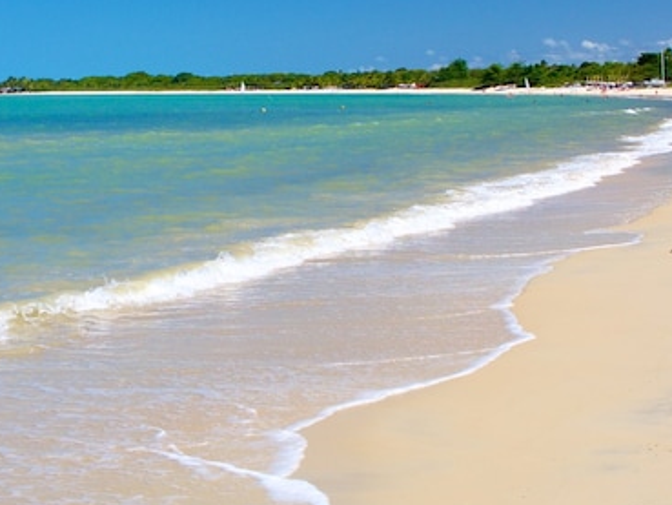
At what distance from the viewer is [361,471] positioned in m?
5.69

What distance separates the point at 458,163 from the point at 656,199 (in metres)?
10.5

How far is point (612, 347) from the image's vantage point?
327 inches

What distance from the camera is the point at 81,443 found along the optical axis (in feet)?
20.0

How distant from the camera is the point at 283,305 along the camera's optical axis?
10.2 meters

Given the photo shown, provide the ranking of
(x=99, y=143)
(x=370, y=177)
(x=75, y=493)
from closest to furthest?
1. (x=75, y=493)
2. (x=370, y=177)
3. (x=99, y=143)

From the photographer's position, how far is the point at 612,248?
1340cm

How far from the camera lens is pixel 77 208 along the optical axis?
721 inches

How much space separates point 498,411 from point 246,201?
13.2 metres

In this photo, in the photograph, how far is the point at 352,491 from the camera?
213 inches

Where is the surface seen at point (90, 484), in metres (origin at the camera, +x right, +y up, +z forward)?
(-1.26, -1.18, 5.45)

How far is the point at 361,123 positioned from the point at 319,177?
3899 cm

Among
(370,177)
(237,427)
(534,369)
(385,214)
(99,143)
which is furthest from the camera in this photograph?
(99,143)

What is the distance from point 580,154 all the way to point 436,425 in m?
27.4

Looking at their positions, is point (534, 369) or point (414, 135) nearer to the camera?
point (534, 369)

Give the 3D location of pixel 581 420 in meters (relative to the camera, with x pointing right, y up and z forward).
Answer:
(1.42, -0.97, 6.50)

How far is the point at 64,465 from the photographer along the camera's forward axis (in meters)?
5.70

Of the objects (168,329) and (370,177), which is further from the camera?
(370,177)

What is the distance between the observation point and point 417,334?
29.5ft

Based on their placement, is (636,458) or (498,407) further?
(498,407)

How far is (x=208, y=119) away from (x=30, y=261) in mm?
64162

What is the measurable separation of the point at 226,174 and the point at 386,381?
1907cm

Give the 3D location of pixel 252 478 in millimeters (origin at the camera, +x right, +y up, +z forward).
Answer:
(-443, -1157, 5582)
